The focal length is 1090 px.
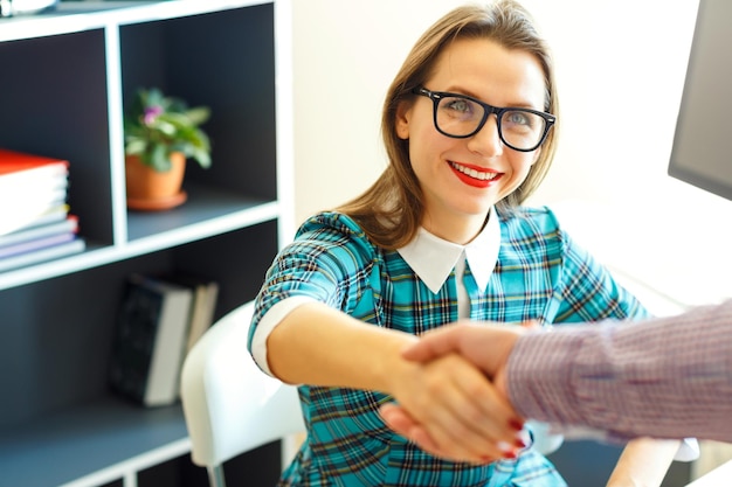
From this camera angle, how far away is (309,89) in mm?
2836

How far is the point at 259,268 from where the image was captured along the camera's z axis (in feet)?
8.05

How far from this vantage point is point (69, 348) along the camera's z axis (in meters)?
2.48

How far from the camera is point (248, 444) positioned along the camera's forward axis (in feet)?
5.83

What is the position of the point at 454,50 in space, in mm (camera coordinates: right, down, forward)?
(121, -264, 1495)

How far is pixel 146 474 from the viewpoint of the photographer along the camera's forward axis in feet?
8.80

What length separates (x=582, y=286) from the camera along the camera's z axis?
170cm

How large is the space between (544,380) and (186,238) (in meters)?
1.29

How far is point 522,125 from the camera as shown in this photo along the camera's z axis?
4.94 feet

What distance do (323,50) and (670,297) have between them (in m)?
1.21

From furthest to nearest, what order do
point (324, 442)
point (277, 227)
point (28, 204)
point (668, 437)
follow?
point (277, 227) > point (28, 204) > point (324, 442) > point (668, 437)

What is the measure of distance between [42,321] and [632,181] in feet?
4.41

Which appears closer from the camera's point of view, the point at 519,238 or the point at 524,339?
the point at 524,339

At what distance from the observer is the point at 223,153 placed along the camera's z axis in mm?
2432

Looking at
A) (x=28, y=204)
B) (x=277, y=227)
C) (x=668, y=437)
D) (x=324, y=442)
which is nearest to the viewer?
(x=668, y=437)

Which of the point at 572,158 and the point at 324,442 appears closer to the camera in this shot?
the point at 324,442

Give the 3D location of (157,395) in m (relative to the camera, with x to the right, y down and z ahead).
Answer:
(-0.47, 0.34, 2.43)

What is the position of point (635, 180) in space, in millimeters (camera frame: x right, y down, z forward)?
(601, -141, 2432)

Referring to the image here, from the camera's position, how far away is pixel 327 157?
2.88m

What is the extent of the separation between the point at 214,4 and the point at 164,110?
29 cm

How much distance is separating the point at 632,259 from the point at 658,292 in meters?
0.14

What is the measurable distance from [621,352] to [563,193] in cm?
162
